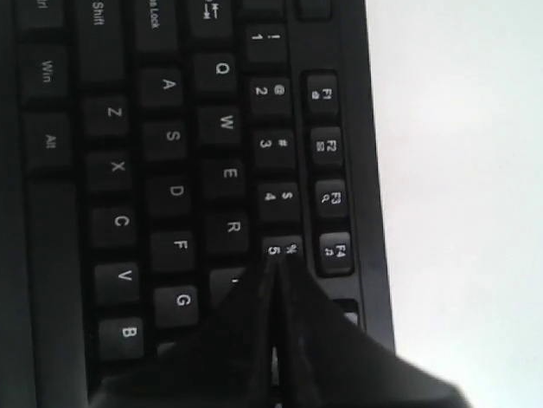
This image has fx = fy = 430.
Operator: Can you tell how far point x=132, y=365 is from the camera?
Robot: Looks like 14.4 cm.
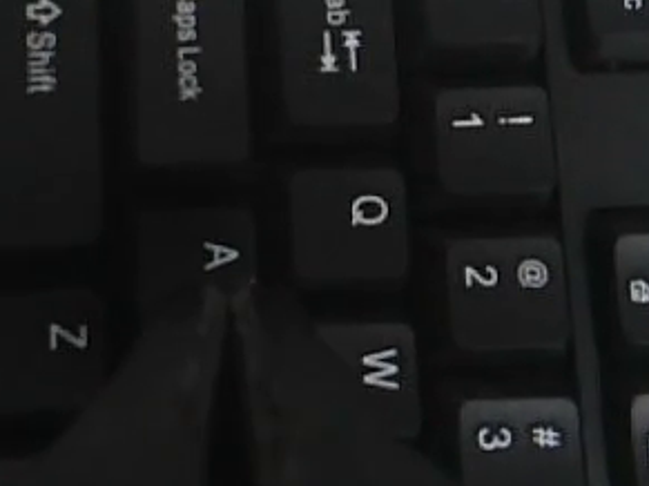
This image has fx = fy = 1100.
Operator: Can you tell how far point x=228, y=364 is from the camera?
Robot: Looks like 10.1 cm.
